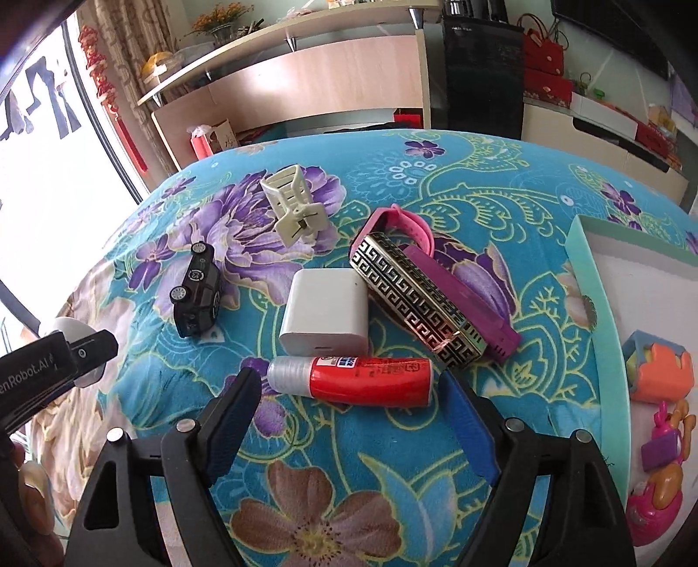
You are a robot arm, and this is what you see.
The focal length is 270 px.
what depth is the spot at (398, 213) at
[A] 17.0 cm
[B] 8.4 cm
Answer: A
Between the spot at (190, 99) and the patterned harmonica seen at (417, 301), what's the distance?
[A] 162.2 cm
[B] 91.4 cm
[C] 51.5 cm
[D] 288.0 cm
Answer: A
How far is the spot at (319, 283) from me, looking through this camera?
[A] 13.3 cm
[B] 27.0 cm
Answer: A
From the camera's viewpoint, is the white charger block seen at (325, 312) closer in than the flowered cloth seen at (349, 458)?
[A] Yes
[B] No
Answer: B
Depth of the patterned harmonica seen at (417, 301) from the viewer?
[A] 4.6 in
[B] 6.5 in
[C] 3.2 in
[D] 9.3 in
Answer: A
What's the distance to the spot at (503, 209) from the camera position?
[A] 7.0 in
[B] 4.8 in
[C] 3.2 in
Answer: A
